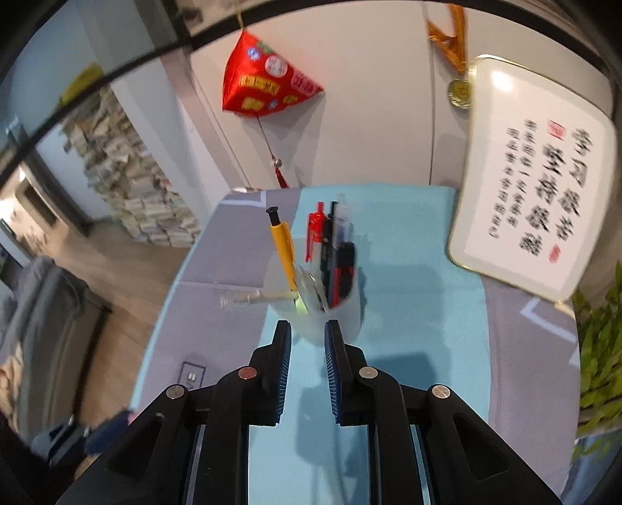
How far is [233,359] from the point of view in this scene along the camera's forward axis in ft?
0.83

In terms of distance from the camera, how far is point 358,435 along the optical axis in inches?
7.03

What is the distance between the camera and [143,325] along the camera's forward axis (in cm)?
100.1

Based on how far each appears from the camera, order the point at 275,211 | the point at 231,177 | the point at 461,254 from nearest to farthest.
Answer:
the point at 275,211 < the point at 461,254 < the point at 231,177

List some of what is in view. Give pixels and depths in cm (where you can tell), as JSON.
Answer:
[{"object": "yellow pen", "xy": [283, 248], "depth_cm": 19.0}, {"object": "medal", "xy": [459, 93], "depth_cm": 30.7}, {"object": "translucent pen cup", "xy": [342, 315]}, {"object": "red pen", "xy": [315, 232], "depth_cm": 18.5}, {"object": "clear pen", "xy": [241, 299]}, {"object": "red hanging ornament", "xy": [268, 81], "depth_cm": 31.9}]

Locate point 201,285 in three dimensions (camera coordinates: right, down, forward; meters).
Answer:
(-0.156, 0.030, 0.325)

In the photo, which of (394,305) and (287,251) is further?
(394,305)

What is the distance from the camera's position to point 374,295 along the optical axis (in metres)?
0.26

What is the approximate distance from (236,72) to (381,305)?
1.429ft

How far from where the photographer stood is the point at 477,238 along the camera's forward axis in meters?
0.22

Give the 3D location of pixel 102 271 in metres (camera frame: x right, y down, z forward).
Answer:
(-1.697, 0.049, 1.424)

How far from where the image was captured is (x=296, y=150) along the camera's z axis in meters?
0.56

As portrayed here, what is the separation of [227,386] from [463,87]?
1.804 feet

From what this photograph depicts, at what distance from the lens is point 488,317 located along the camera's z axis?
0.20m

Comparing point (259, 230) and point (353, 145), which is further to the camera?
point (353, 145)

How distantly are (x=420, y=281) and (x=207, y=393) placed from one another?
0.795 feet

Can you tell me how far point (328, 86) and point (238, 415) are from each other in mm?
539

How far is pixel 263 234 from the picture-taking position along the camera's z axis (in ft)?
1.16
